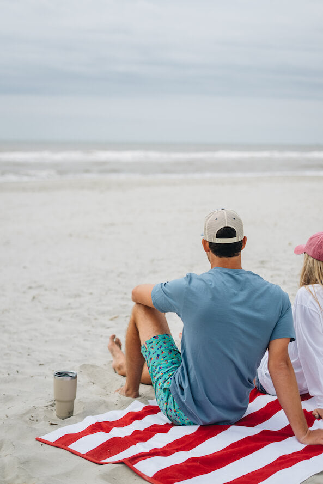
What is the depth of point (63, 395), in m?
2.645
